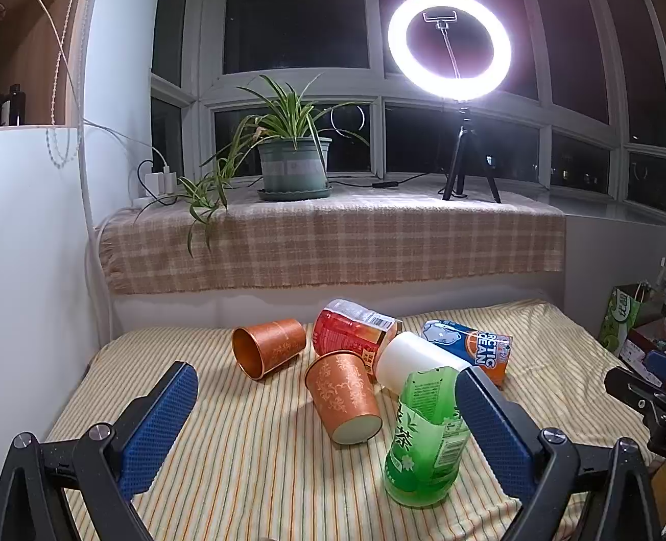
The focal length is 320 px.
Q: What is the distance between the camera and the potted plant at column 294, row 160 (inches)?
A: 22 inches
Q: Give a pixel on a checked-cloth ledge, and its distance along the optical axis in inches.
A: column 333, row 241, 20 inches
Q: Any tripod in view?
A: yes
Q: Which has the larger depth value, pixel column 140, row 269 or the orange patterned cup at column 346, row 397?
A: pixel column 140, row 269
